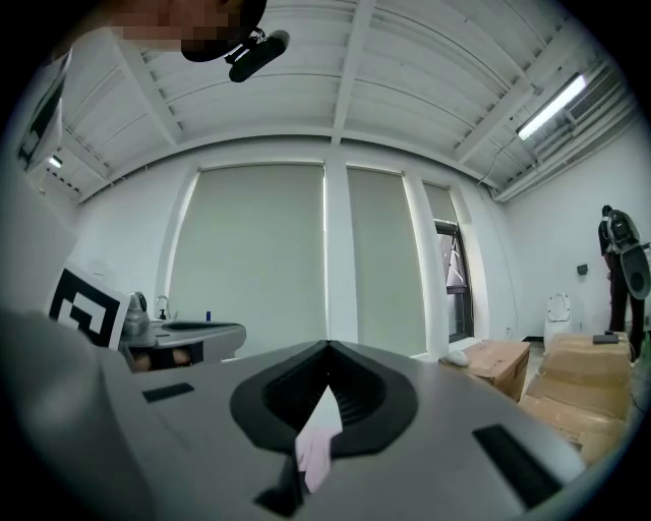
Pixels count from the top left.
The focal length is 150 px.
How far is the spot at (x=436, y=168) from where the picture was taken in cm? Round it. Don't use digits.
One hundred sixty-three centimetres.
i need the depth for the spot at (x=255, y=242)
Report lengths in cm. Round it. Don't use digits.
One hundred thirty-four centimetres.
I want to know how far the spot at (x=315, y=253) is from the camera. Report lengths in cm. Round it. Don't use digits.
One hundred thirty-eight centimetres.
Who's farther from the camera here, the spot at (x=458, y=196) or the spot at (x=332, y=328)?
The spot at (x=458, y=196).
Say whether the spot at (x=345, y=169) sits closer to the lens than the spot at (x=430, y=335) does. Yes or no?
No.
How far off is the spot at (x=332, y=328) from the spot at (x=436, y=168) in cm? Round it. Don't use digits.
Two hundred thirty-nine centimetres.
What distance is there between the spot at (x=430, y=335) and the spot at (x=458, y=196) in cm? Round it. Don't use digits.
One hundred ninety-one centimetres.
